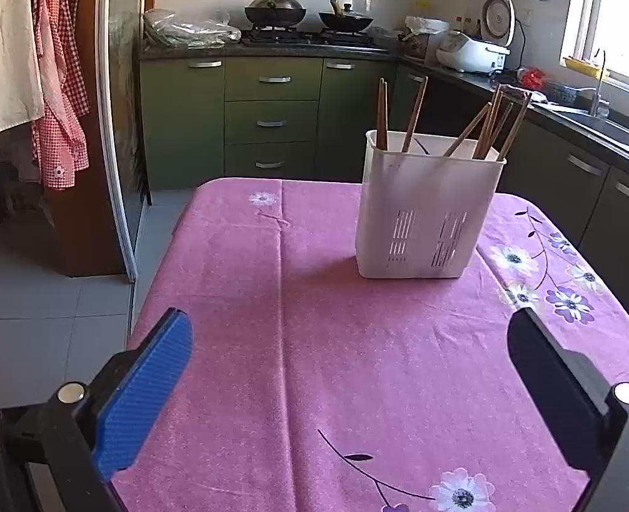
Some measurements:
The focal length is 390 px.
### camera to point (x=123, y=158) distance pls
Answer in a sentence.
By my estimate, point (x=123, y=158) is 1349 mm from the camera.

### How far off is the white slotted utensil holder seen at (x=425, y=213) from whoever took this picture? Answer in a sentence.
The photo places the white slotted utensil holder seen at (x=425, y=213) at a depth of 387 mm.

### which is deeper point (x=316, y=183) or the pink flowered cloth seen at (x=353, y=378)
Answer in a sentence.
In this photo, of point (x=316, y=183) and the pink flowered cloth seen at (x=353, y=378), the more distant one is point (x=316, y=183).

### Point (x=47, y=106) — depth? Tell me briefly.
The distance between the lens and point (x=47, y=106) is 866 mm.

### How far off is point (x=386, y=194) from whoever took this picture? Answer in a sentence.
Seen from the camera, point (x=386, y=194) lies at a depth of 372 mm.

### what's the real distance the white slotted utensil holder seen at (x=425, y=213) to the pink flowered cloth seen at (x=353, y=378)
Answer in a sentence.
The segment joining the white slotted utensil holder seen at (x=425, y=213) and the pink flowered cloth seen at (x=353, y=378) has a length of 183 mm.

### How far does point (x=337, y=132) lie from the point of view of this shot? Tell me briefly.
Along the camera's viewing axis, point (x=337, y=132) is 1937 mm out.

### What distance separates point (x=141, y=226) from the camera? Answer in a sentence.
From where the picture was taken, point (x=141, y=226) is about 1719 mm away.

